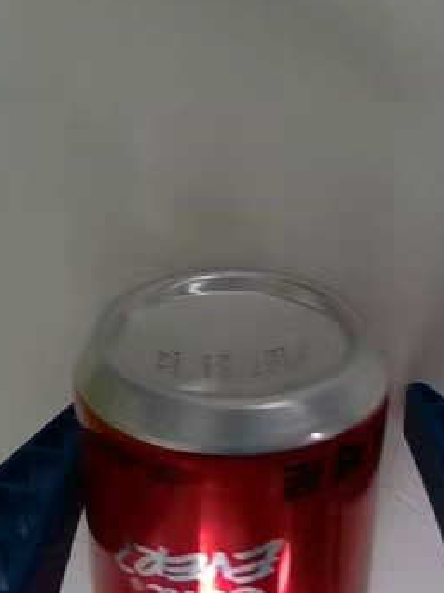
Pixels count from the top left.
closest between point x=26, y=212 and point x=107, y=43 ... point x=107, y=43
point x=231, y=142 depth estimate ... 12.8 centimetres
point-to-point distance point x=231, y=142–point x=90, y=114 ... 2.9 centimetres
point x=425, y=261 to point x=26, y=212 dist ... 8.3 centimetres
dist point x=105, y=24 to point x=334, y=26 ... 4.3 centimetres
point x=105, y=24 depth estimate ... 12.3 centimetres
point x=90, y=114 distance from viewpoint ... 13.2 centimetres
distance from camera to point x=334, y=26 ... 11.4 centimetres
